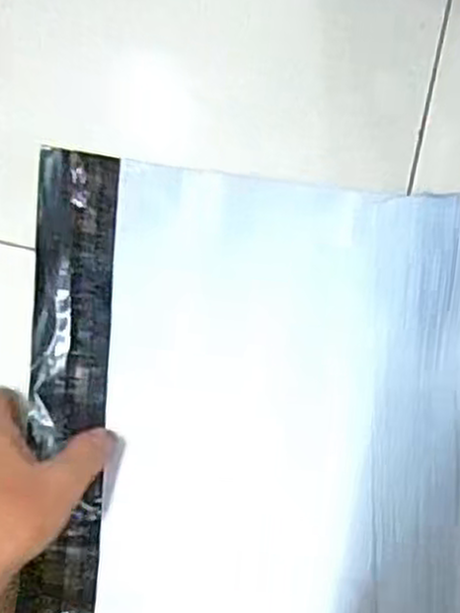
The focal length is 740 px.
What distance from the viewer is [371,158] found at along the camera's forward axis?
0.539m

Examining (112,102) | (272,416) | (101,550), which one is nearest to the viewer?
(101,550)

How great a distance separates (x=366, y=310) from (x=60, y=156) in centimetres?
21.1

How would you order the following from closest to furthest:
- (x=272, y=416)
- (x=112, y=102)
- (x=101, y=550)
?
(x=101, y=550) < (x=272, y=416) < (x=112, y=102)

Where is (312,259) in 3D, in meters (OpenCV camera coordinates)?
(0.055, -0.030, 0.504)

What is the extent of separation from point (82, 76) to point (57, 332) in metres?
0.191

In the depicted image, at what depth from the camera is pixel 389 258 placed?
494 mm

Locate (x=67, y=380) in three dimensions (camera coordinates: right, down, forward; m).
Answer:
(-0.100, 0.047, 0.464)

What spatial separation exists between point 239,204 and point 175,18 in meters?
0.153

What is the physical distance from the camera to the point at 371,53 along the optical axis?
0.553 metres

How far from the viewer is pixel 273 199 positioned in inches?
19.82

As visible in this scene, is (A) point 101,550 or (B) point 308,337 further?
(B) point 308,337

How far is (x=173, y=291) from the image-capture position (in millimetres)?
493

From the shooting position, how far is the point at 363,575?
1.507 ft

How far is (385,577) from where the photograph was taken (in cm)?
45.5

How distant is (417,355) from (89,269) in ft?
0.707

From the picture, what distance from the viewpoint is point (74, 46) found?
556 mm

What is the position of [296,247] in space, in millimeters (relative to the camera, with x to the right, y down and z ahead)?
(45, -38, 505)

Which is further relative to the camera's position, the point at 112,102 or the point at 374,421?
the point at 112,102

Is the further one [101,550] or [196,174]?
[196,174]

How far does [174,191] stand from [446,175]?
0.624ft

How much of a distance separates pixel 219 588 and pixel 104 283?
209 mm

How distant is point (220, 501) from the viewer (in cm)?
47.6
